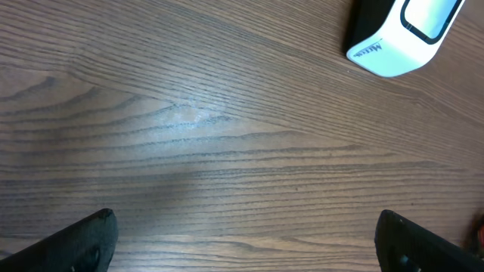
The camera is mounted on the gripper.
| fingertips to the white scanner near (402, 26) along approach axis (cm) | 21.0 |
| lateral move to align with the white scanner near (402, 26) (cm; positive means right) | 16.8 |
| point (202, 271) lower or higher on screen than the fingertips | lower |
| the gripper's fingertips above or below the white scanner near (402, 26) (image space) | below |
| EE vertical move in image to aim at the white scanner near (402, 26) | up |
